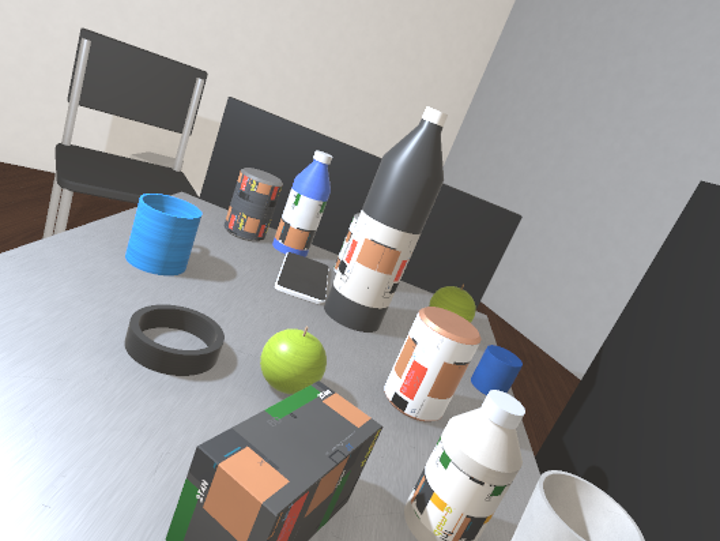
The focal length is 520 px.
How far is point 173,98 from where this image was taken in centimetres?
188.8

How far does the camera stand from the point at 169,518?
34.9cm

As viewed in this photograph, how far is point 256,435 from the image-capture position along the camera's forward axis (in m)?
0.336

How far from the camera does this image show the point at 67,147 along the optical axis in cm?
176.4

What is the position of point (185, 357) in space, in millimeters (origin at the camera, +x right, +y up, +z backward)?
(-162, -81, -482)

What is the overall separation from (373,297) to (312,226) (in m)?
0.236

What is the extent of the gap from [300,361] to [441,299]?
14.98 inches

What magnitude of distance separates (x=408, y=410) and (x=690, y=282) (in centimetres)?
55.1

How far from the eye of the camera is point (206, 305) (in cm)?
62.8

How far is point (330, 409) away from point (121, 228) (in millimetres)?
501

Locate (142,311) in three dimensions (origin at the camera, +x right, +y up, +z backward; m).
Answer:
(-0.219, -0.041, -0.519)

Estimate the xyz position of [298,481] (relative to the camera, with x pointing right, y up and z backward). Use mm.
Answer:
(-37, -127, -313)

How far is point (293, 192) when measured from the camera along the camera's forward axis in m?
0.870

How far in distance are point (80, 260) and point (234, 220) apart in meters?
0.292

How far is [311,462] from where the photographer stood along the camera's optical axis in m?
0.332

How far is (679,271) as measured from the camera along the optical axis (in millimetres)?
856

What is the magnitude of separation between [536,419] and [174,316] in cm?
206.7

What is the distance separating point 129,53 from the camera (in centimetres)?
175.7
